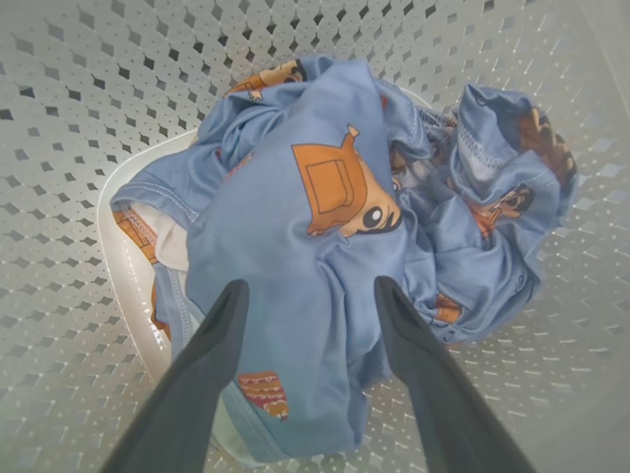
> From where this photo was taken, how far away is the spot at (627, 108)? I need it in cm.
about 12.9 centimetres
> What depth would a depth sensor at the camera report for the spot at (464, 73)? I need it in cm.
about 17.9 centimetres
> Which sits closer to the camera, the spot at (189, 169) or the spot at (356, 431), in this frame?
the spot at (356, 431)
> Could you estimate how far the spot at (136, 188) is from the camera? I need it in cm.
about 16.5 centimetres
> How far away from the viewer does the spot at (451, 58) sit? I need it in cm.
about 17.8 centimetres
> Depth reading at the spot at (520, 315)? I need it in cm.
about 18.1 centimetres
